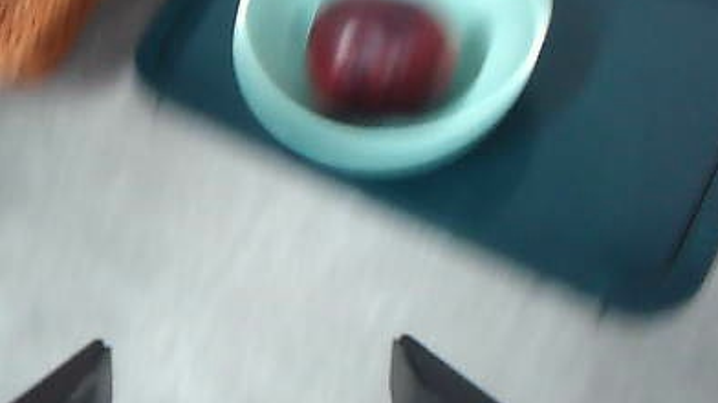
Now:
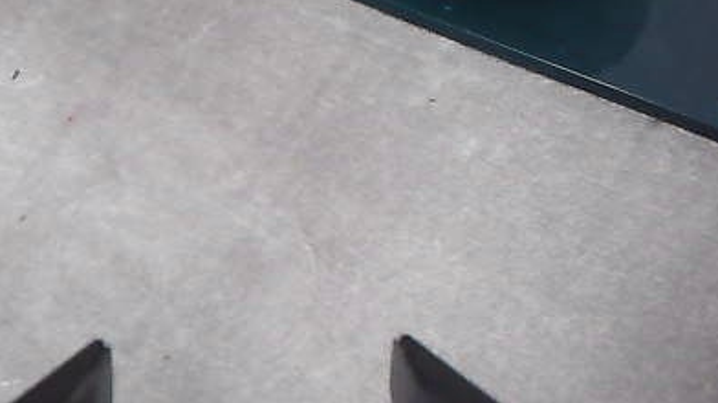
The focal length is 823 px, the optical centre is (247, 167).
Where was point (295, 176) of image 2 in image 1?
[214, 334]
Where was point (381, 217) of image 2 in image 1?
[295, 375]
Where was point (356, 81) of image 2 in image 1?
[267, 235]
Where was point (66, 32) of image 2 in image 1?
out of view
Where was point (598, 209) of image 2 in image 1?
[490, 368]
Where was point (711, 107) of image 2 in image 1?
[586, 268]
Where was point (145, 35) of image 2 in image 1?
[64, 183]
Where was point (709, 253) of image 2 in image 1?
out of view
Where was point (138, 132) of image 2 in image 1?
[61, 287]
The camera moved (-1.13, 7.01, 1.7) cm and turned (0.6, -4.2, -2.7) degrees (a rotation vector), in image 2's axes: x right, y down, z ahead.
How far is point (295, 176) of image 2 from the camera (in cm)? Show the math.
Same point in image 1: (214, 334)
Lens distortion: small
With the camera's turn undone = (214, 334) rotated by (-0.6, 4.2, 2.7) degrees = (266, 343)
Parallax in y = 343 − 176 = 167 px
Pixels from centre = 343 − 167 = 176 px
Depth = (focal length × move down − pixels from centre × move ahead) / parallax = (823 × 7.01 − 176 × 1.7) / 167 = (5769.23 − 299.2) / 167 = 5470.03 / 167 = 32.8 cm
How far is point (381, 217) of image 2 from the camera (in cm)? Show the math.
Same point in image 1: (295, 375)
Lens distortion: small
With the camera's turn undone = (295, 375) rotated by (-0.6, 4.2, 2.7) degrees = (346, 389)
Parallax in y = 389 − 217 = 172 px
Pixels from centre = 389 − 167 = 222 px
Depth = (focal length × move down − pixels from centre × move ahead) / parallax = (823 × 7.01 − 222 × 1.7) / 172 = (5769.23 − 377.4) / 172 = 5391.83 / 172 = 31.3 cm
